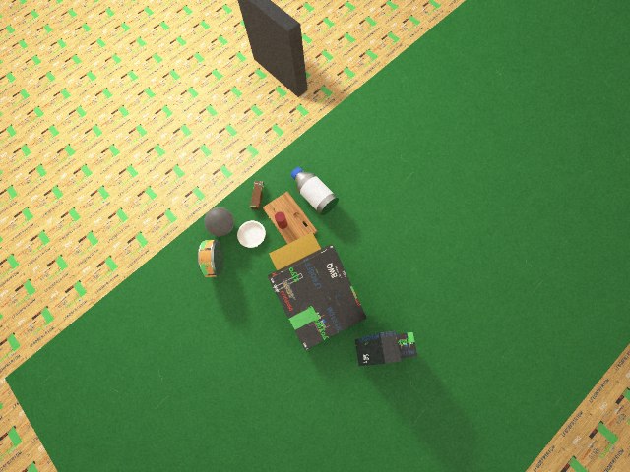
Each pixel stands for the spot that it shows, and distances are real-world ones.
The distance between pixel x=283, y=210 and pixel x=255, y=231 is 3.4 inches.
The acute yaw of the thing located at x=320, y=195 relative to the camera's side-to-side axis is 49 deg.
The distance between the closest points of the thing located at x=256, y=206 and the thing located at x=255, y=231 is 1.3 inches.
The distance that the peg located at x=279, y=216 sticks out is 1.9 inches.
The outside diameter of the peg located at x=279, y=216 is 1.0 inches.
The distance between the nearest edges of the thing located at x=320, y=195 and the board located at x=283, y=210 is 0.9 inches.
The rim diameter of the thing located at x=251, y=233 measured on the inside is 2.4 inches.
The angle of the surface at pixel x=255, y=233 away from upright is 89 deg.
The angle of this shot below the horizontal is 71 deg.
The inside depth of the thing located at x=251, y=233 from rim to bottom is 0.4 inches.
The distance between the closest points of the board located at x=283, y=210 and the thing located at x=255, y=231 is 1.0 inches.
